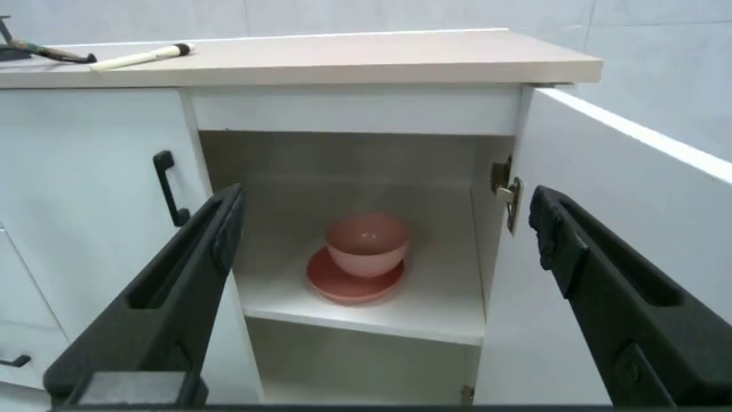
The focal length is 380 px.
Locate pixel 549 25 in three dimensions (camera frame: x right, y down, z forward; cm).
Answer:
(40.5, -40.3, 82.1)

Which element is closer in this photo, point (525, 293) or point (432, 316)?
point (525, 293)

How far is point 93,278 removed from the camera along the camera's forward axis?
23.59 inches

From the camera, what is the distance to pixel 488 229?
563 mm

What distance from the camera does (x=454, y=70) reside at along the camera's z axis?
0.331 metres

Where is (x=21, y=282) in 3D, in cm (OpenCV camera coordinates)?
(-60.2, 12.8, 65.1)

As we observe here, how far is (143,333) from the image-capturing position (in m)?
0.069

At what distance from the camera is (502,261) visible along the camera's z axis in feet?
1.397

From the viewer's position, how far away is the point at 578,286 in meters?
0.101

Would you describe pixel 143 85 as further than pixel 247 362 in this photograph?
No

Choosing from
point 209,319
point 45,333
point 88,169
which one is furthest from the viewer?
point 45,333

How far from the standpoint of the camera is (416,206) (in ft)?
2.710

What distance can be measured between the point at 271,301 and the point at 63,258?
33.8 cm

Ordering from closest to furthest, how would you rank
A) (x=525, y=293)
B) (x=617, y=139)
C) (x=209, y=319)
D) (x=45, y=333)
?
(x=209, y=319) < (x=617, y=139) < (x=525, y=293) < (x=45, y=333)

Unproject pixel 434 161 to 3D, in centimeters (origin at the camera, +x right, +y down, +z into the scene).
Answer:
(16.7, -11.3, 92.2)

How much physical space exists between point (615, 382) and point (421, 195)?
79.0 cm

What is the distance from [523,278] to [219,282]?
32.8 centimetres

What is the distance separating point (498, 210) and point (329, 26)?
0.671 meters

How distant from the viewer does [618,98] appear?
0.864 metres

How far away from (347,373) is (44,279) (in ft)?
1.893

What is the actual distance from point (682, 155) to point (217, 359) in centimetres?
66.9

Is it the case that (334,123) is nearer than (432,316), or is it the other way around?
(334,123)

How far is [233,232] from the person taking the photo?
114 mm
